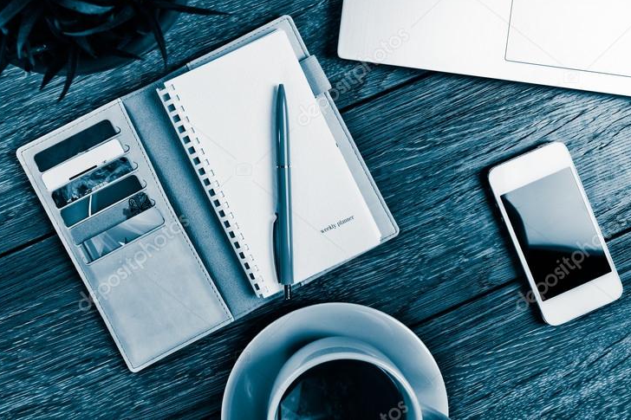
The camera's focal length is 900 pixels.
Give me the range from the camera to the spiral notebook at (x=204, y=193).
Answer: Its depth is about 610mm.
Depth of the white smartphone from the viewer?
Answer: Roughly 627mm from the viewpoint.
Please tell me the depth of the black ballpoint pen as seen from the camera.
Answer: About 593mm from the camera.
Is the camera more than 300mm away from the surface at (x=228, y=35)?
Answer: yes
